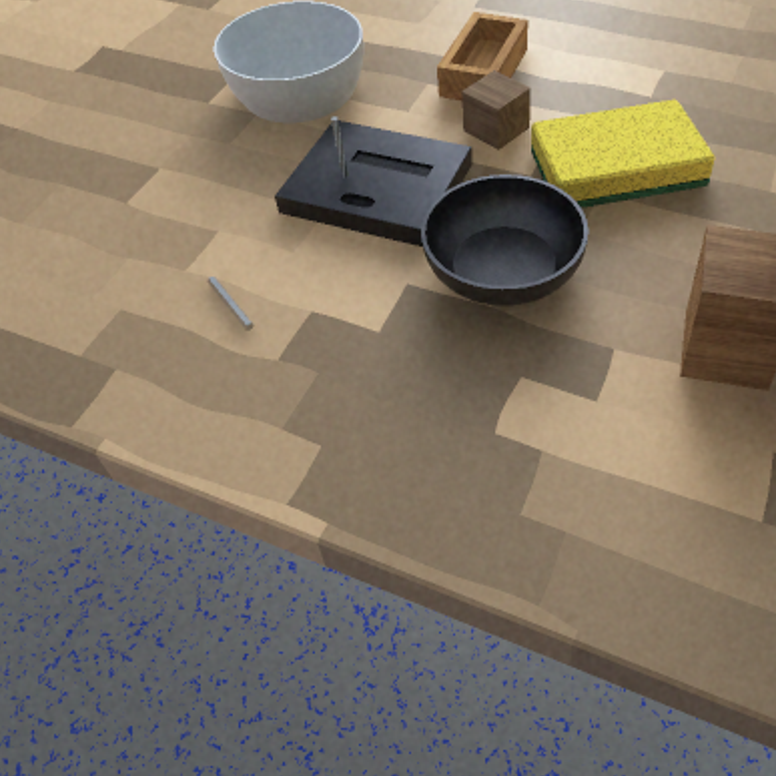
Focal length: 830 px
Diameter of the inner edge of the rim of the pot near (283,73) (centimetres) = 10.6
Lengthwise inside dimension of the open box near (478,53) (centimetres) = 6.8
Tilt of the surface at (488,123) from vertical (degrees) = 0
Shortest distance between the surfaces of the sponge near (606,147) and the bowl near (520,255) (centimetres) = 1.3
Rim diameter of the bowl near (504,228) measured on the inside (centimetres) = 9.2
